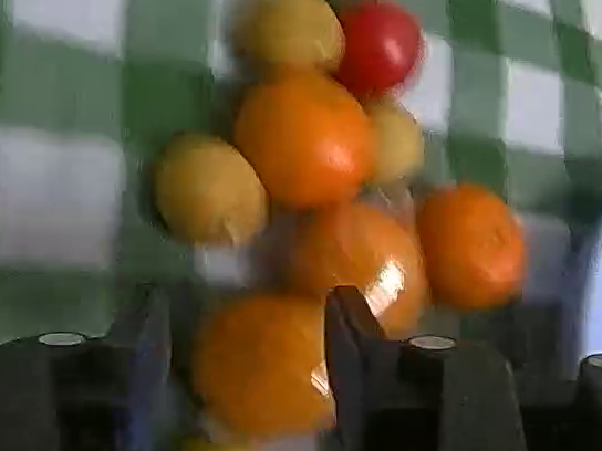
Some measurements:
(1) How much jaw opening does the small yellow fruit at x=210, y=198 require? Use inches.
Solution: Just about 1.1 inches.
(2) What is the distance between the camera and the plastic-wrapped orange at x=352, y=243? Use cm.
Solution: It's about 20.6 centimeters away.
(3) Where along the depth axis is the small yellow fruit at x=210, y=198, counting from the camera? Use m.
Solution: About 0.197 meters from the camera.
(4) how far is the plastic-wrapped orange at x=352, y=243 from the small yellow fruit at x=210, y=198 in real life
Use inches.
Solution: Estimated: 1.5 inches.
